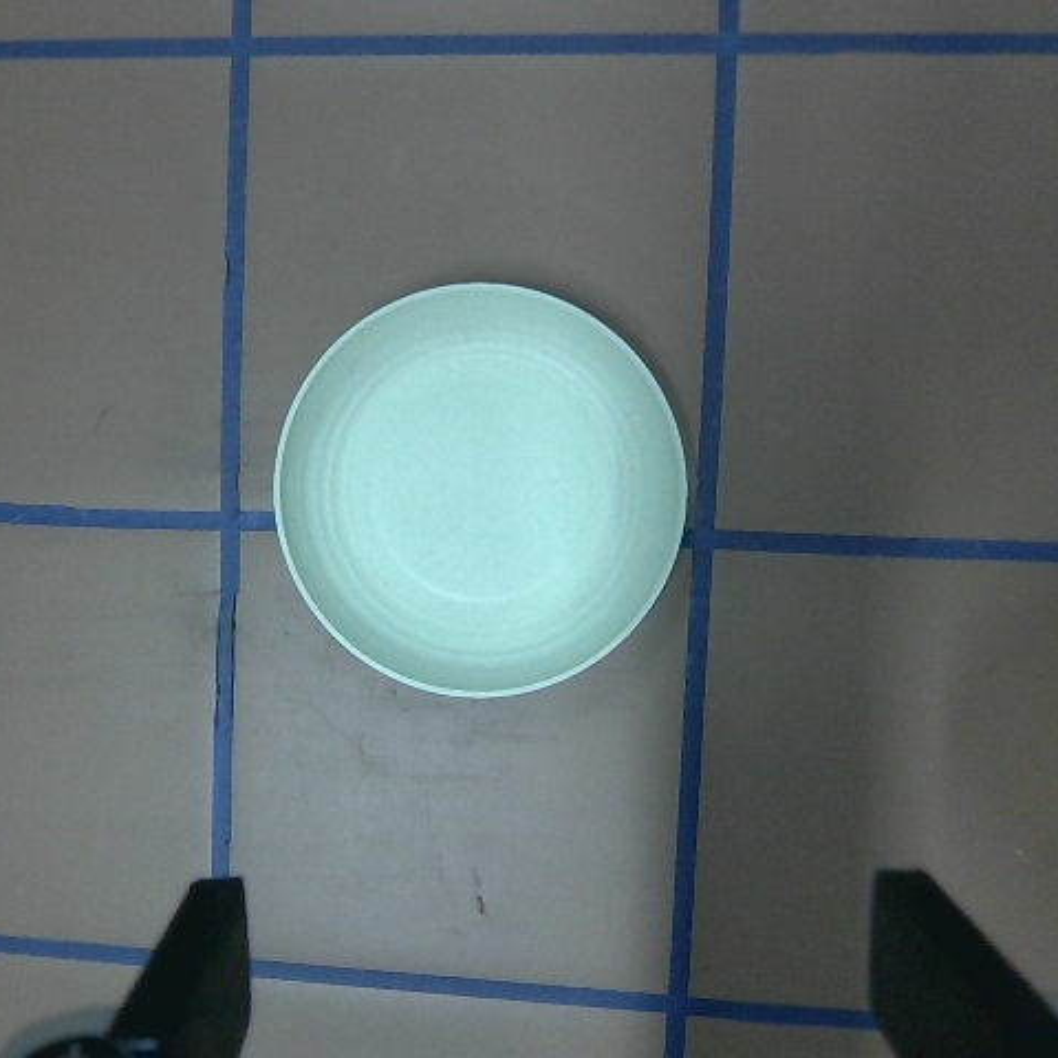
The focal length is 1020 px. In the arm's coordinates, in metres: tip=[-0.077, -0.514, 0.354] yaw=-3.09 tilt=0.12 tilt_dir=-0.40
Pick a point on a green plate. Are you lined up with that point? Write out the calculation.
Green plate: at (483, 483)
Where the gripper would land: (575, 609)
Error right in the picture ≈ -0.046 m
Error up in the picture ≈ 0.062 m
Picture right, in the arm's axes = (cos(yaw), sin(yaw)) = (cos(-3.09), sin(-3.09)) = (-0.999, -0.052)
Picture up, in the arm's axes = (-sin(yaw), cos(yaw)) = (0.052, -0.999)
Move = error right · picture right + error up · picture up = -0.046 · (-0.999, -0.052) + 0.062 · (0.052, -0.999) = (0.049, -0.060) m
Target = tip + move = (-0.077, -0.514) + (0.049, -0.060) = (-0.028, -0.574) m
Length of the move = √(0.049² + (-0.060)²) = 0.077 m
Lined up (within 0.02 m)? 0.077 ≥ 0.02, so no
